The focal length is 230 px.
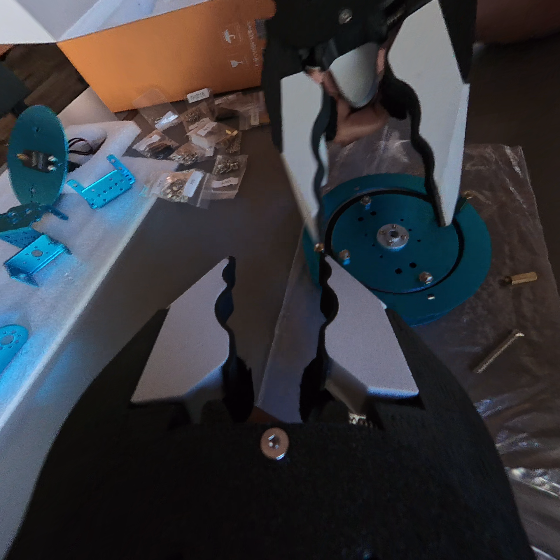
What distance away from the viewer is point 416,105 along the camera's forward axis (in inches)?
4.75

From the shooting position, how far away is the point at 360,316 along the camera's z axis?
8.9cm

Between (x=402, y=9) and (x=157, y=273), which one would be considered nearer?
(x=402, y=9)

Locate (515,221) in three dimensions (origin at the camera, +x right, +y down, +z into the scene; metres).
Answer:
(0.180, -0.045, 0.180)

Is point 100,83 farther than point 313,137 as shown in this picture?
Yes

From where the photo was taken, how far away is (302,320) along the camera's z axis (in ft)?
0.573

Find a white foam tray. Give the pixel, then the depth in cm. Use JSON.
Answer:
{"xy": [75, 303], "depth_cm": 21.4}

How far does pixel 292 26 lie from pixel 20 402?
0.321m

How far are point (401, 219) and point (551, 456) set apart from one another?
152 mm

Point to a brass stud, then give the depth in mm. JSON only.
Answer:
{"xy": [318, 247], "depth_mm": 162}

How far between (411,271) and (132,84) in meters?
0.439

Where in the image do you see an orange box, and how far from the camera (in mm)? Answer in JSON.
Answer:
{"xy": [169, 54], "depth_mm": 299}

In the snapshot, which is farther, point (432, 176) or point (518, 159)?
point (518, 159)

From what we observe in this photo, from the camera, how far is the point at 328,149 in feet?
0.820

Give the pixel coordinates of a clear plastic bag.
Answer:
(500, 181)

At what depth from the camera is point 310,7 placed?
12.5 cm

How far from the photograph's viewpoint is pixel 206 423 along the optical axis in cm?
5.4

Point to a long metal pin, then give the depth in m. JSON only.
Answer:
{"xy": [497, 351], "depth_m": 0.141}

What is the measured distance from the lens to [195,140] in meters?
0.287

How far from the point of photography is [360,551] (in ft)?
0.122

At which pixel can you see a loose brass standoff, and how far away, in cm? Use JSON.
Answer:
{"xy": [519, 277], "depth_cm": 15.7}

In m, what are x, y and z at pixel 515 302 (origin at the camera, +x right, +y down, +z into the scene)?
(0.156, 0.015, 0.155)

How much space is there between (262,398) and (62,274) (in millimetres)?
232
